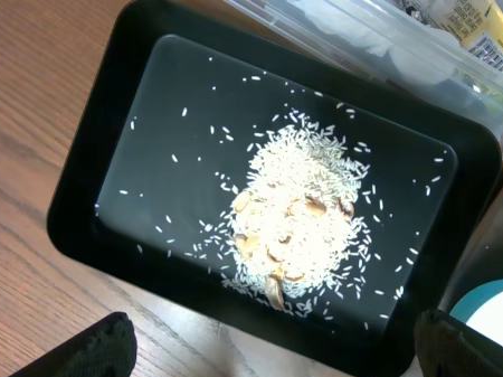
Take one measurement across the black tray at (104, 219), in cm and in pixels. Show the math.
Real size ~ 27.4 cm
Edge pixels: (83, 115), (454, 265)
Apparent size = sqrt((454 - 83)**2 + (265 - 115)**2) = 400 px
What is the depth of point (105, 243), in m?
0.287
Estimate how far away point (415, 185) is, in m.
0.274
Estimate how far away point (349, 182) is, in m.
0.276
